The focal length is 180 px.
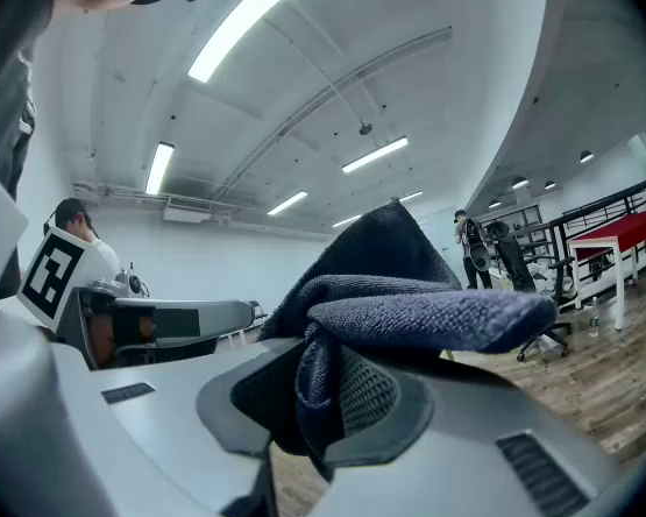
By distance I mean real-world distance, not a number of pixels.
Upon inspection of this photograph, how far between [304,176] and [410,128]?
2854 mm

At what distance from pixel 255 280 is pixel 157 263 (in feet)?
8.409

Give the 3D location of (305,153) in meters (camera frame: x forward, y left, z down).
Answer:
(3.497, 0.379, -2.324)

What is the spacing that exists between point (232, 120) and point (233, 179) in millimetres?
1525

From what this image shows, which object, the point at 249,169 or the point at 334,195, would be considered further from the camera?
the point at 334,195

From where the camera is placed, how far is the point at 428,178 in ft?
18.391

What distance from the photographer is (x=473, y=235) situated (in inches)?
101.00

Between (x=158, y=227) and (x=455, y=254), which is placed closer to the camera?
(x=158, y=227)

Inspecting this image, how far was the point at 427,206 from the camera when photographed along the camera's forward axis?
5.801 metres

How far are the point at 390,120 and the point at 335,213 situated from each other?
15.290 ft

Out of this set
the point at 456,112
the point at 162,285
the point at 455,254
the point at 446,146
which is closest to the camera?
the point at 456,112

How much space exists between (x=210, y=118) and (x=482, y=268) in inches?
196.06

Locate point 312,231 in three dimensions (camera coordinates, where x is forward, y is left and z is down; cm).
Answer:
(700.3, 42.2, -110.1)

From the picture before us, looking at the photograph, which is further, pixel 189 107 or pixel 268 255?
pixel 268 255

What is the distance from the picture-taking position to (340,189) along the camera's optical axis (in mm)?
5606

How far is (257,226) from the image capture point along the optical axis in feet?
15.839

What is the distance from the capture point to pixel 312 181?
4.727 m

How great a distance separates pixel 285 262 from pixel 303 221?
5.883ft

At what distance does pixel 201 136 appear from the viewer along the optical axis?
2.131 m

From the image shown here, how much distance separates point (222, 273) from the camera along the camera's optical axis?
13.684 ft

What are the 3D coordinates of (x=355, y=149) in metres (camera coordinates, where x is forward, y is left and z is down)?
(3.700, -0.783, -2.563)

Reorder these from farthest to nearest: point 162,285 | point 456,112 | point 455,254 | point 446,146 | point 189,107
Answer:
point 455,254
point 446,146
point 162,285
point 456,112
point 189,107

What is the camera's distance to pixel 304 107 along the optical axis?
6.717 ft
